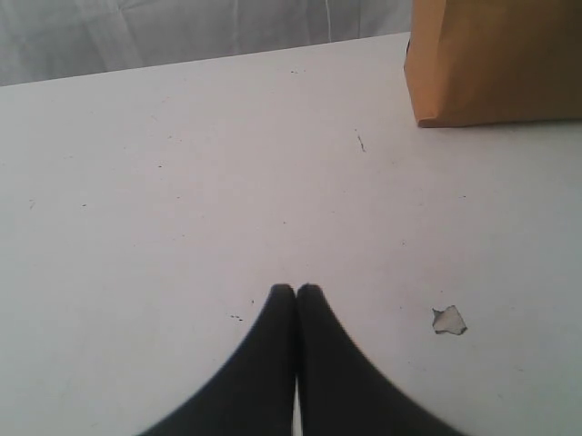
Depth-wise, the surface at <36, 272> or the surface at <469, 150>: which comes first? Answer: surface at <36, 272>
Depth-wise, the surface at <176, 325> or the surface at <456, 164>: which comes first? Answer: surface at <176, 325>
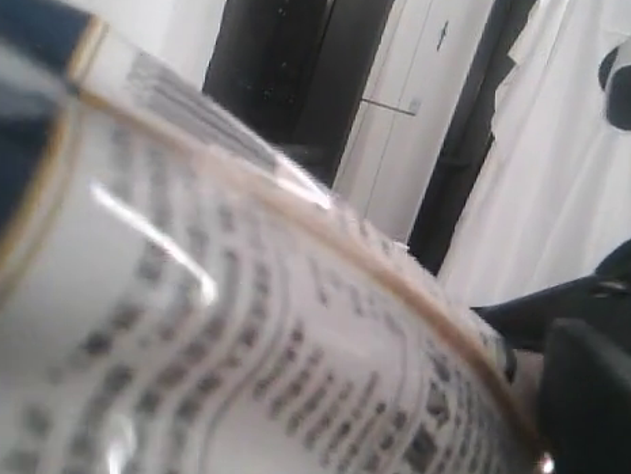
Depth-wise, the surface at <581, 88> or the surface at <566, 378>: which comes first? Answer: surface at <566, 378>
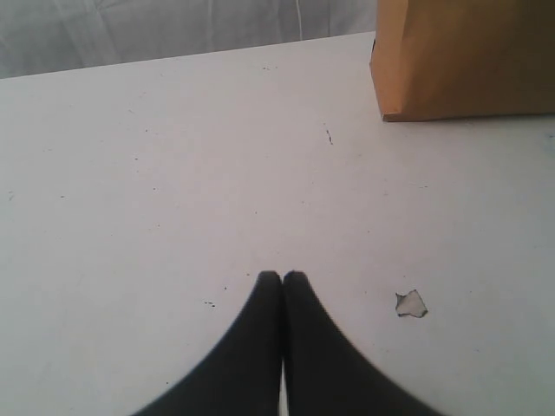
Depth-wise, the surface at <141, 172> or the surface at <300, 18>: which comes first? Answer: surface at <141, 172>
